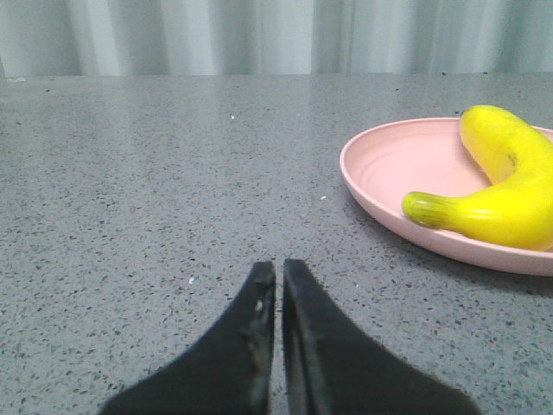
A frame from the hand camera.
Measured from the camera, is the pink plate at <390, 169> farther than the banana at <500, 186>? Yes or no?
yes

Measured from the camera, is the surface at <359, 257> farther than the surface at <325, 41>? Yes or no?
no

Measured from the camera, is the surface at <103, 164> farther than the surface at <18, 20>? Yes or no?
no

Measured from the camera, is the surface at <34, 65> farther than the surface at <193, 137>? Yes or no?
yes

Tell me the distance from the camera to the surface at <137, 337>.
19.0 centimetres

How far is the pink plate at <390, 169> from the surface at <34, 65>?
56.3 centimetres

